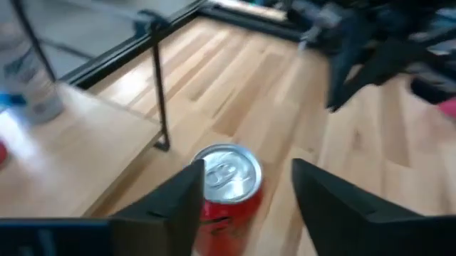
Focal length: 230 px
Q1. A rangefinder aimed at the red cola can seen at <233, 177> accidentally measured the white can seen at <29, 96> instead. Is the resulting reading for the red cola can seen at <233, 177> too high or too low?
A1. too high

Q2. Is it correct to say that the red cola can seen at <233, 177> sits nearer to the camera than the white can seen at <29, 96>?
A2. yes

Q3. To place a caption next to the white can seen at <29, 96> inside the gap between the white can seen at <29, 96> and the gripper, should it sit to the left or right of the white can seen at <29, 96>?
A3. right

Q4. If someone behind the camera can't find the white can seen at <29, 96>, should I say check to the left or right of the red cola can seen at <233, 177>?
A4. left

